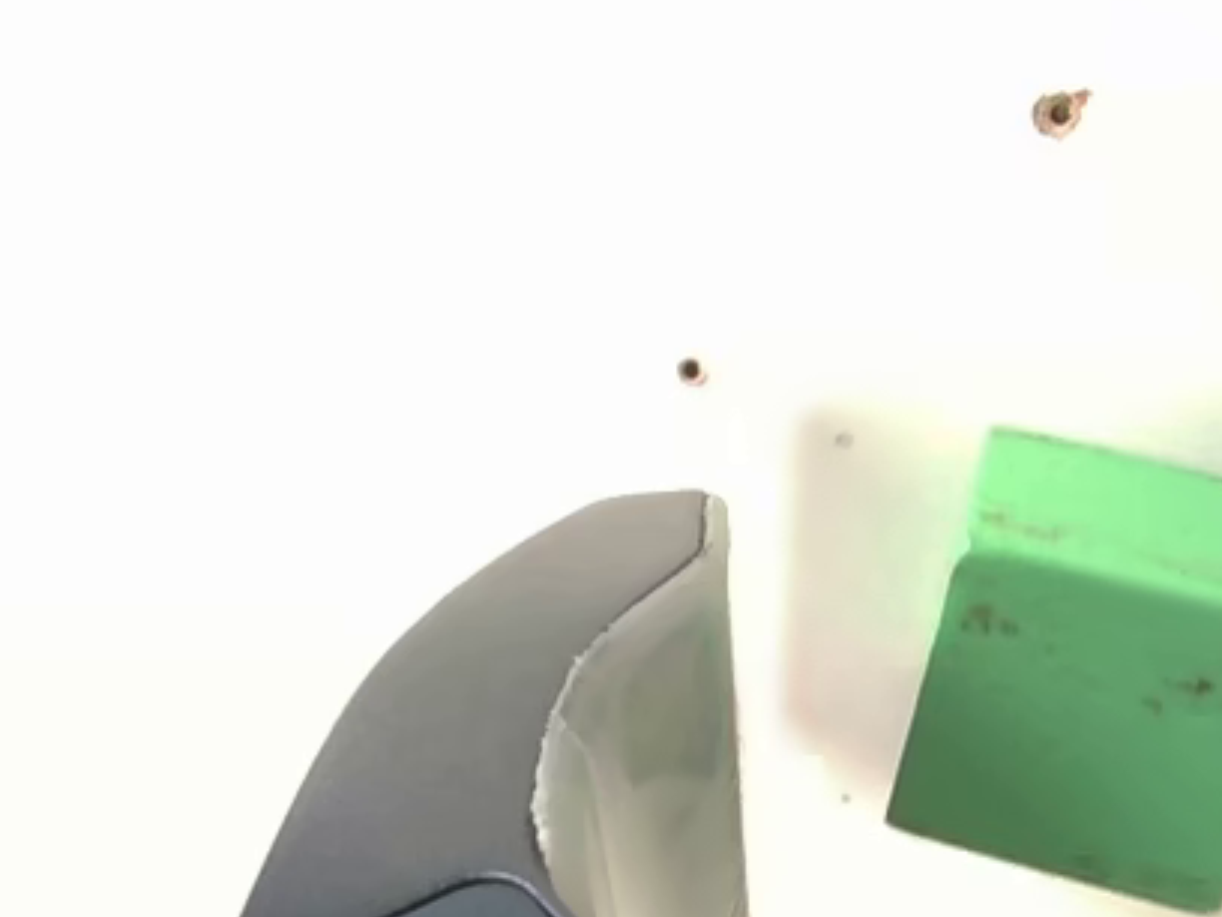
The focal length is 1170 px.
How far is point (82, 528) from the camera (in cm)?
21.4
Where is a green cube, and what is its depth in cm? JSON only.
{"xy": [1136, 654], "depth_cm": 12.5}
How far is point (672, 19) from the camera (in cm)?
14.6
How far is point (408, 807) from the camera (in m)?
0.079
